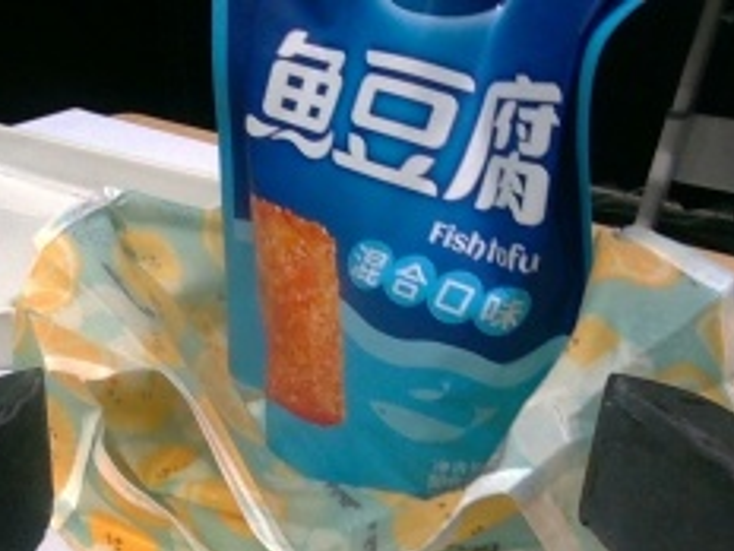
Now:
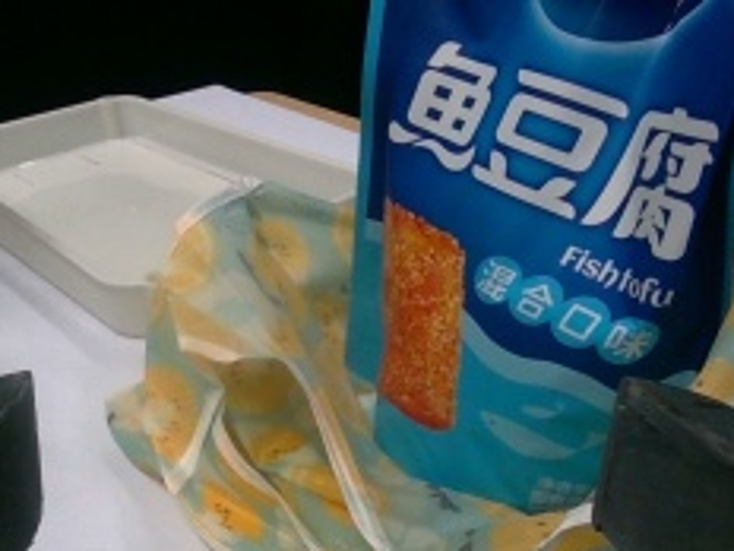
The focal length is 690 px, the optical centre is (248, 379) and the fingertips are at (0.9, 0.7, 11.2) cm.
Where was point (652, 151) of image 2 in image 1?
[502, 120]
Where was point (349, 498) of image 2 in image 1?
[245, 507]
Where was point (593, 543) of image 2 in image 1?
[494, 516]
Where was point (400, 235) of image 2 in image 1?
[269, 231]
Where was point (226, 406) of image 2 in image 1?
[105, 428]
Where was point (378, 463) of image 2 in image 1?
[273, 470]
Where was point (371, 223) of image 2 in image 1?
[239, 222]
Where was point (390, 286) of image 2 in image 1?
[265, 285]
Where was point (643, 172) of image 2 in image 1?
[496, 142]
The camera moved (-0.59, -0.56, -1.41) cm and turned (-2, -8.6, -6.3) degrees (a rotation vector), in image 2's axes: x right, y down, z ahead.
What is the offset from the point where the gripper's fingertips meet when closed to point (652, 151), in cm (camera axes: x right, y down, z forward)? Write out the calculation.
Same point in image 1: (502, 120)
Lens distortion: small
Without the rotation = (502, 120) rotated by (2, 8.6, 6.3) degrees = (664, 110)
Parallax in y = 110 - 151 = -41 px
Pixels from centre = 110 - 379 = -269 px
Depth = (focal length * move down - pixels from centre * move ahead) / parallax = (690 * (-0.56) - (-269) * (-1.41)) / (-41) = (-386.4 - 379.29) / (-41) = -765.69 / (-41) = 18.7 cm
Right of the camera ~ 11.1 cm
Down from the camera ~ -6.2 cm
Offset = (right, down, depth) - fingertips = (11.1, -6.2, 18.7) - (0.9, 0.7, 11.2) = (10.2, -6.9, 7.5) cm
Between the fingers? no
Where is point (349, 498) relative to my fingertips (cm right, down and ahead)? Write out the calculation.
Same point in image 1: (245, 507)
Lens distortion: small
Without the rotation = (245, 507) rotated by (2, 8.6, 6.3) degrees = (336, 488)
Parallax in x = 336 - 349 = -13 px
Pixels from centre = 336 - 248 = 88 px
Depth = (focal length * move right - pixels from centre * move ahead) / parallax = (690 * (-0.59) - 88 * (-1.41)) / (-13) = (-407.1 - (-124.08)) / (-13) = -283.02 / (-13) = 21.8 cm
Right of the camera = (x - centre x) * depth / focal length = (349 - 248) * 21.8 / 690 = 3.2 cm
Down from the camera = (y - centre y) * depth / focal length = (498 - 379) * 21.8 / 690 = 3.8 cm
Offset = (right, down, depth) - fingertips = (3.2, 3.8, 21.8) - (0.9, 0.7, 11.2) = (2.3, 3.1, 10.6) cm
Between the fingers? no
